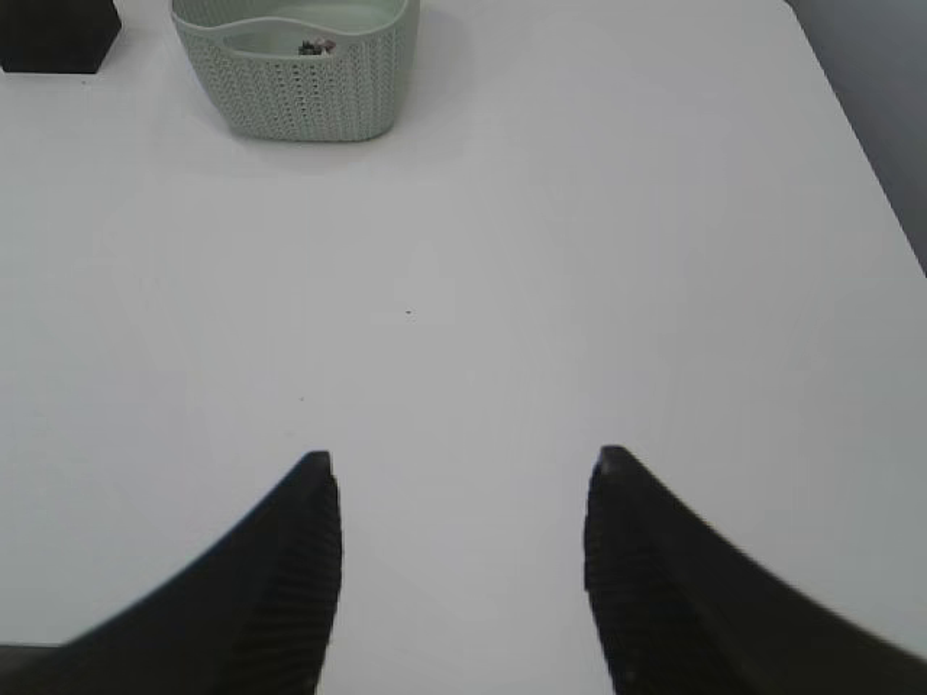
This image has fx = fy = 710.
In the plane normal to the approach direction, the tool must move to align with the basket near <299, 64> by 0.09 meters to the left and 0.03 meters up.
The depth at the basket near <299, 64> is 0.44 meters.
